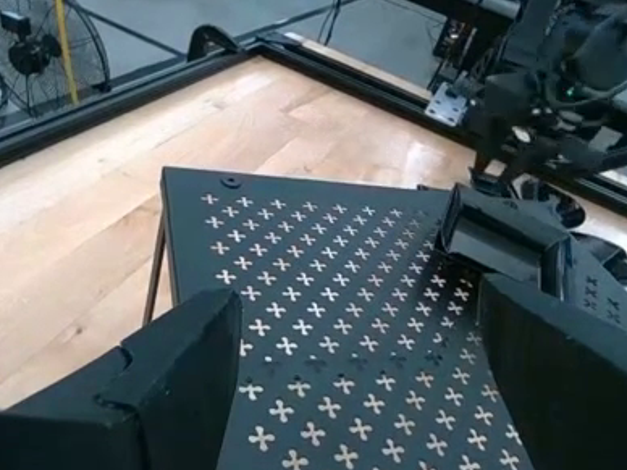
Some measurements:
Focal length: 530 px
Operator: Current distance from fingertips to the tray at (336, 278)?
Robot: approximately 0.108 metres
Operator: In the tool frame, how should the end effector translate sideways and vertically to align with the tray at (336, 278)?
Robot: right 0.002 metres, then down 0.049 metres
